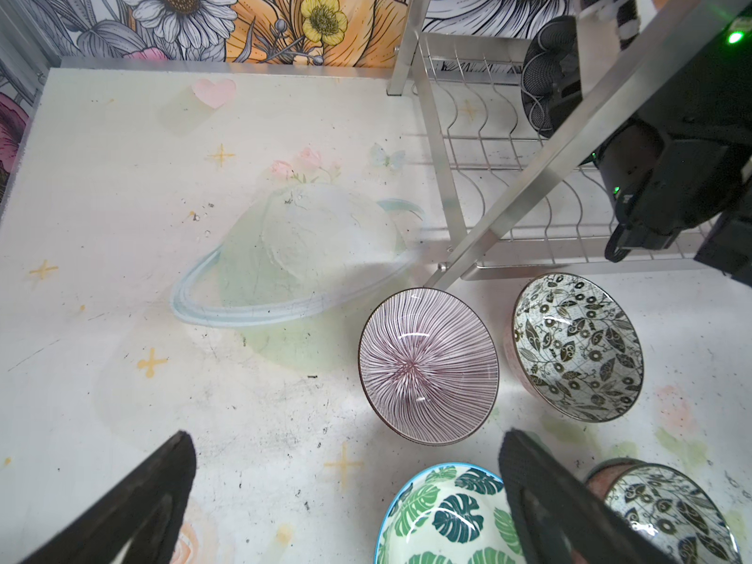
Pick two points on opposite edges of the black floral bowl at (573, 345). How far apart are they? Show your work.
Physical size ≈ 10.6 cm
Edge pixels: (543, 399), (610, 297)
Size in the image = sqrt((610 - 543)^2 + (399 - 297)^2) = 122 px
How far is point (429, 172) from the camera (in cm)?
38.8
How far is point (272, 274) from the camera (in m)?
0.320
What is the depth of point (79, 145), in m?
0.346
